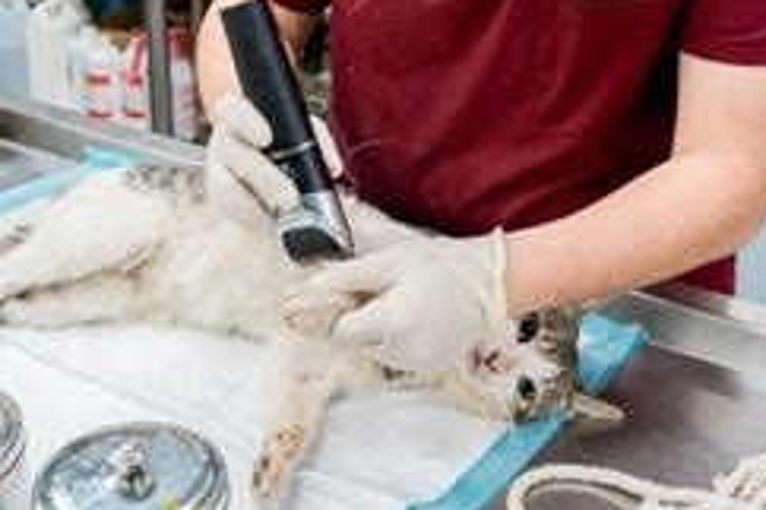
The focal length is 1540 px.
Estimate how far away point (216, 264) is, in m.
1.33
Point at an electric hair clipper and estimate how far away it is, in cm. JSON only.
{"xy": [286, 134], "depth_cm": 119.1}
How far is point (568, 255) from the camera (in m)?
1.13
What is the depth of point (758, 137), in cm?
116.4
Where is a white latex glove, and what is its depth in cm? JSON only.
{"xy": [422, 299], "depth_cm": 109.3}
